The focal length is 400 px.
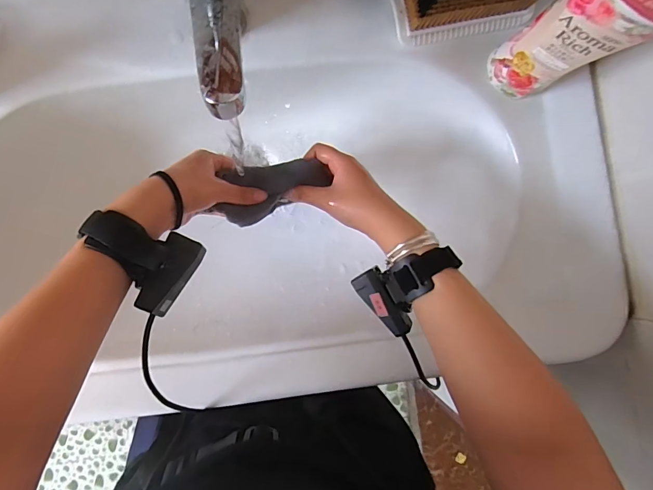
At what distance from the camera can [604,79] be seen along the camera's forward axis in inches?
17.59

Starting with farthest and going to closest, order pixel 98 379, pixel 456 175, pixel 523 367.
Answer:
pixel 456 175
pixel 98 379
pixel 523 367

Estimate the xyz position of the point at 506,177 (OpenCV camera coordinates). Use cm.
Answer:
(20.8, -8.0, 48.0)

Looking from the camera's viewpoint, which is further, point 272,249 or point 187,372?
point 272,249

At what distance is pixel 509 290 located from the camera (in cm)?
48.6

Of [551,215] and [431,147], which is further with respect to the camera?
[431,147]

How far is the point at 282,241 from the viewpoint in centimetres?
54.8

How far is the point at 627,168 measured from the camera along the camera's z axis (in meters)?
0.44

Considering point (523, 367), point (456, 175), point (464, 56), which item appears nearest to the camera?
point (523, 367)

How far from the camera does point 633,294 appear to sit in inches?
17.97

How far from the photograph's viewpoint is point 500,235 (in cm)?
48.9

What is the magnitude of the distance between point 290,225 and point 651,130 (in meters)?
0.40

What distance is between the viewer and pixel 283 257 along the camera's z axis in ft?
1.77

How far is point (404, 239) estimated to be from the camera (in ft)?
1.21

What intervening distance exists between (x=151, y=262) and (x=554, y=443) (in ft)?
1.00

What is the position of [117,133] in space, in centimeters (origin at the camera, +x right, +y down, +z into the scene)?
(-26.0, -13.8, 47.3)

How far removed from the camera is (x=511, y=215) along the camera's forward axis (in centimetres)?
48.4

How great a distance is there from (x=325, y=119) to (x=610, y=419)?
0.49 meters

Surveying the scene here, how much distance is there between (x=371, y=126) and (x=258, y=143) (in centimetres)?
16.2

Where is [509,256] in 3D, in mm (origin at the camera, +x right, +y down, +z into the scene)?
(212, 12, 488)

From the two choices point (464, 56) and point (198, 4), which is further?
point (464, 56)

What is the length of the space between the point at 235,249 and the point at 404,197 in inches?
9.57

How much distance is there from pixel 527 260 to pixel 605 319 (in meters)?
0.10
